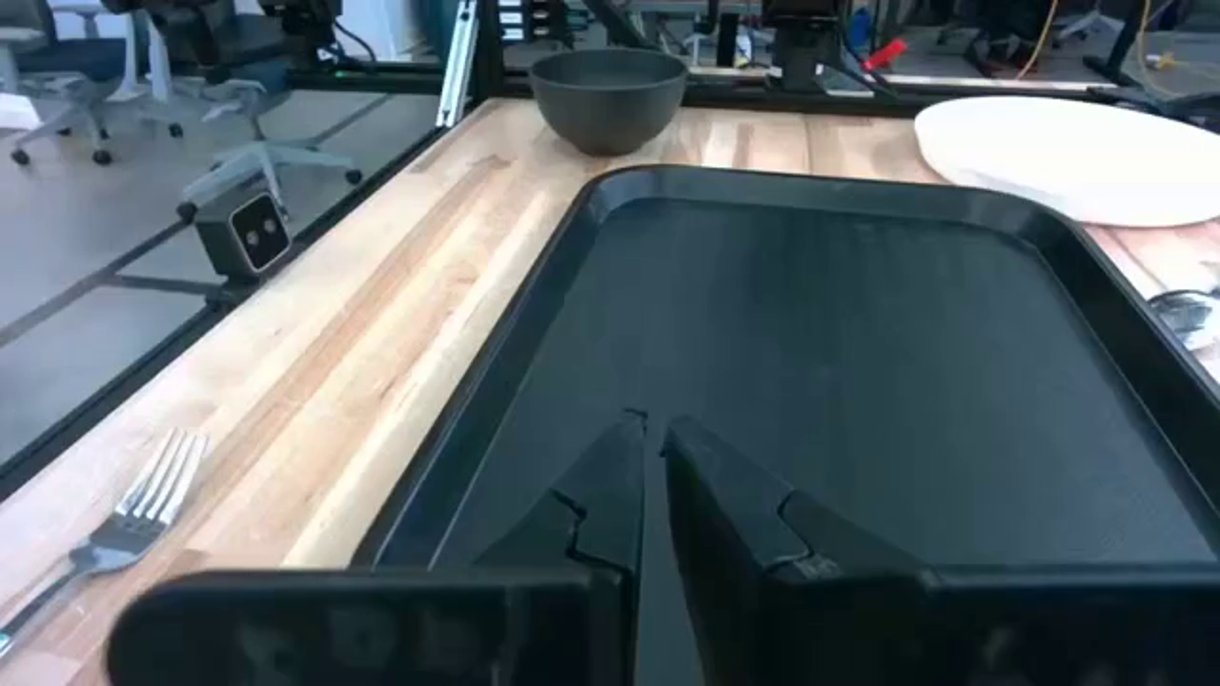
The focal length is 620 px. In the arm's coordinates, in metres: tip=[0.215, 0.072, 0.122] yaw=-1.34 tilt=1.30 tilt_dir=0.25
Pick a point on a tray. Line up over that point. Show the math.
Tray: at (858, 324)
Going straight down, the gripper lands: below the image
Error right in the image ≈ 0.131 m
Error up in the image ≈ 0.229 m
Image right, in the arm's axes = (cos(yaw), sin(yaw)) = (cos(-1.34), sin(-1.34)) = (0.229, -0.973)
Image up, in the arm's axes = (-sin(yaw), cos(yaw)) = (0.973, 0.229)
Move = error right × image right + error up × image up = 0.131 × (0.229, -0.973) + 0.229 × (0.973, 0.229) = (0.253, -0.075) m
New position = tip + move = (0.215, 0.072) + (0.253, -0.075) = (0.468, -0.003) m
Length of the move = √(0.253² + (-0.075)²) = 0.264 m
Lined up before moving (within 0.02 m)? 0.264 ≥ 0.02, so no
